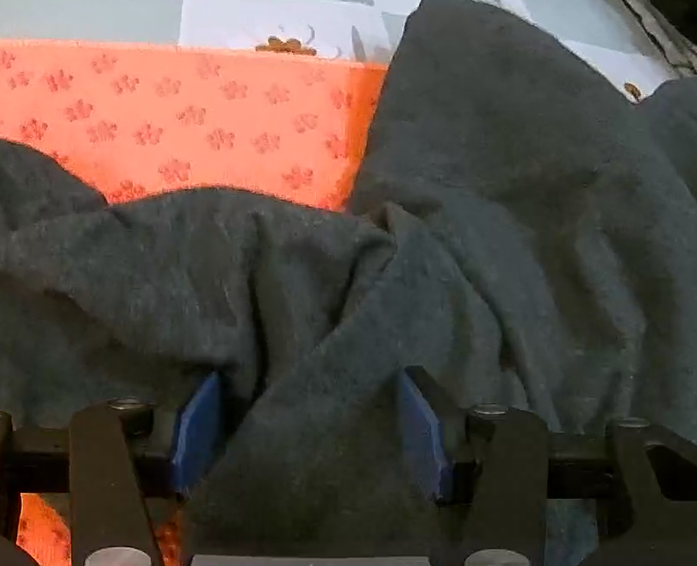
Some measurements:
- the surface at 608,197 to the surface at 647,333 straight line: 4 cm
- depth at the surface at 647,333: 18 cm
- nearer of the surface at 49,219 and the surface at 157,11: the surface at 49,219
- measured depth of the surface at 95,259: 15 cm
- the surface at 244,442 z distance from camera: 14 cm
